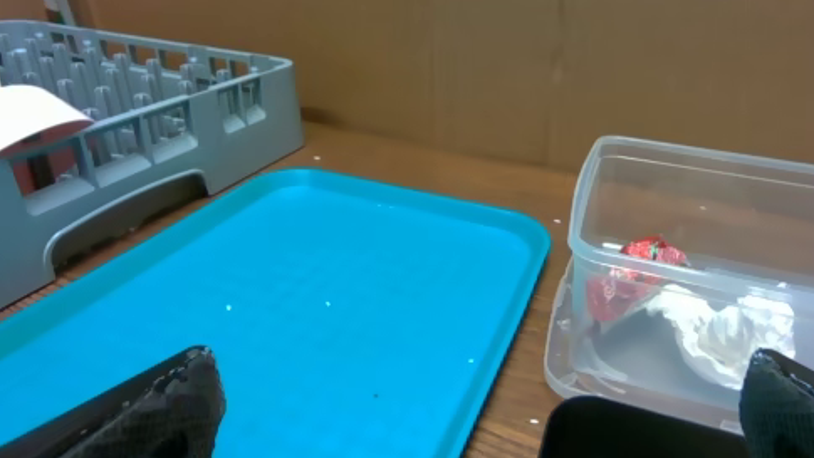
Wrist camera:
**Question:** Say whether the red wrapper is left of the gripper. (Y/N)
**Answer:** N

**Question:** how far ahead along the gripper direction is the red wrapper
Reply in plain English.
**Answer:** Looks like 17.8 centimetres.

